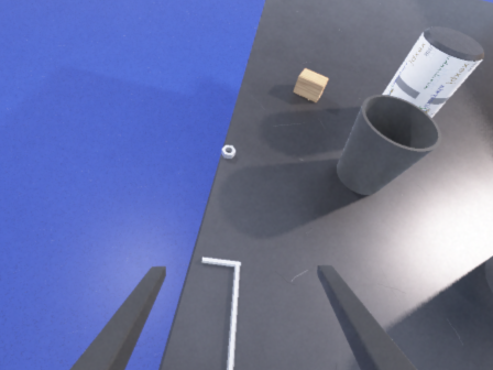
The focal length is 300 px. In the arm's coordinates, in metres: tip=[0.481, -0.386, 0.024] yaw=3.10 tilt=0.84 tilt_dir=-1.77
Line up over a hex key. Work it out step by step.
Hex key: pixel (233, 317)
Spot straight below the gripper: (217, 321)
Offset right in the image ≈ 0.011 m
Offset up in the image ≈ 0.001 m
Image right, in the arm's axes = (cos(yaw), sin(yaw)) = (cos(3.10), sin(3.10)) = (-0.999, 0.042)
Image up, in the arm's axes = (-sin(yaw), cos(yaw)) = (-0.042, -0.999)
Move = offset right × image right + offset up × image up = 0.011 × (-0.999, 0.042) + 0.001 × (-0.042, -0.999) = (-0.011, -0.001) m
Target = tip + move = (0.481, -0.386) + (-0.011, -0.001) = (0.470, -0.387) m
Length of the move = √((-0.011)² + (-0.001)²) = 0.011 m
Lined up before moving (within 0.02 m)? 0.011 < 0.02, so yes
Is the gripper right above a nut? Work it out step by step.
Nut: pixel (228, 154)
Spot straight below the gripper: (217, 321)
Offset right in the image ≈ 0.004 m
Offset up in the image ≈ 0.155 m
Image right, in the arm's axes = (cos(yaw), sin(yaw)) = (cos(3.10), sin(3.10)) = (-0.999, 0.042)
Image up, in the arm's axes = (-sin(yaw), cos(yaw)) = (-0.042, -0.999)
Move = offset right × image right + offset up × image up = 0.004 × (-0.999, 0.042) + 0.155 × (-0.042, -0.999) = (-0.011, -0.155) m
Target = tip + move = (0.481, -0.386) + (-0.011, -0.155) = (0.470, -0.541) m
Length of the move = √((-0.011)² + (-0.155)²) = 0.155 m
Lined up (within 0.02 m)? 0.155 ≥ 0.02, so no
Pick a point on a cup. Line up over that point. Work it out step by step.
Cup: pixel (380, 154)
Spot straight below the gripper: (217, 321)
Offset right in the image ≈ 0.133 m
Offset up in the image ≈ 0.122 m
Image right, in the arm's axes = (cos(yaw), sin(yaw)) = (cos(3.10), sin(3.10)) = (-0.999, 0.042)
Image up, in the arm's axes = (-sin(yaw), cos(yaw)) = (-0.042, -0.999)
Move = offset right × image right + offset up × image up = 0.133 × (-0.999, 0.042) + 0.122 × (-0.042, -0.999) = (-0.138, -0.116) m
Target = tip + move = (0.481, -0.386) + (-0.138, -0.116) = (0.343, -0.502) m
Length of the move = √((-0.138)² + (-0.116)²) = 0.180 m
Lined up before moving (within 0.02 m)? 0.180 ≥ 0.02, so no
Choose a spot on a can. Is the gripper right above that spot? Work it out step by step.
Can: pixel (436, 68)
Spot straight below the gripper: (217, 321)
Offset right in the image ≈ 0.216 m
Offset up in the image ≈ 0.226 m
Image right, in the arm's axes = (cos(yaw), sin(yaw)) = (cos(3.10), sin(3.10)) = (-0.999, 0.042)
Image up, in the arm's axes = (-sin(yaw), cos(yaw)) = (-0.042, -0.999)
Move = offset right × image right + offset up × image up = 0.216 × (-0.999, 0.042) + 0.226 × (-0.042, -0.999) = (-0.225, -0.217) m
Target = tip + move = (0.481, -0.386) + (-0.225, -0.217) = (0.256, -0.603) m
Length of the move = √((-0.225)² + (-0.217)²) = 0.313 m
Lined up (within 0.02 m)? 0.313 ≥ 0.02, so no
